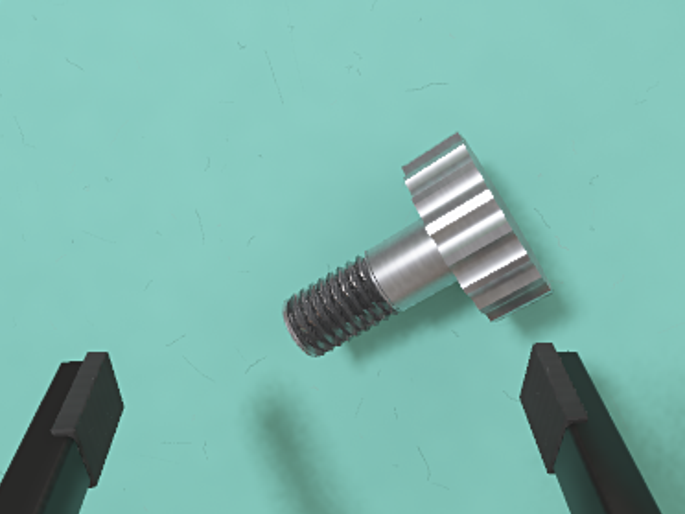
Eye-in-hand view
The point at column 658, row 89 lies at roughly 16 centimetres from the camera.
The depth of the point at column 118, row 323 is 22 centimetres.
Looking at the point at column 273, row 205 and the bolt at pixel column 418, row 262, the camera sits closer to the bolt at pixel column 418, row 262.
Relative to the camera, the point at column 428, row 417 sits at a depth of 18 centimetres.
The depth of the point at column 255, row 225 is 20 centimetres.
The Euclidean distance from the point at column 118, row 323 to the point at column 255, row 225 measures 7 centimetres.
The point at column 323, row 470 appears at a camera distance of 20 centimetres.
